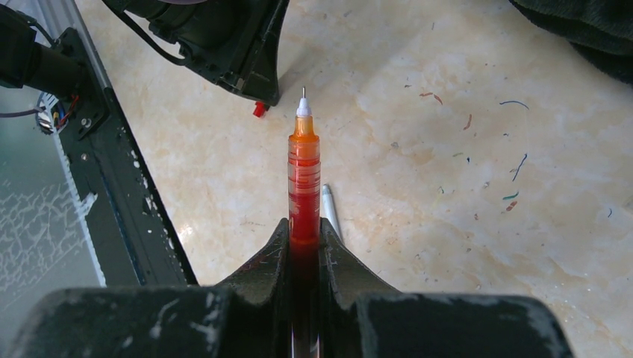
How far back from the lens is pixel x=292, y=261?
[1] 0.094 m
[2] 0.024 m
[3] 0.012 m
[4] 0.047 m
[1] 0.094 m
Which one is less deep in the scene, pixel x=248, y=201 or pixel x=483, y=39?
[1] pixel x=483, y=39
[2] pixel x=248, y=201
[1] pixel x=483, y=39
If I'm looking through this camera, how far away is pixel x=274, y=67?
[1] 0.617 m
[2] 0.321 m
[3] 0.167 m
[4] 0.087 m
[2] 0.321 m
Depth reading at pixel x=415, y=115?
[1] 0.078 m
[2] 0.299 m
[3] 0.153 m
[2] 0.299 m
For my depth test, please say which of pixel x=188, y=173 and pixel x=442, y=250 is the farther object.
[1] pixel x=442, y=250
[2] pixel x=188, y=173
[2] pixel x=188, y=173
how far is pixel x=274, y=67 from pixel x=188, y=173 in real life
[1] 0.171 m
[2] 0.098 m
[1] 0.171 m
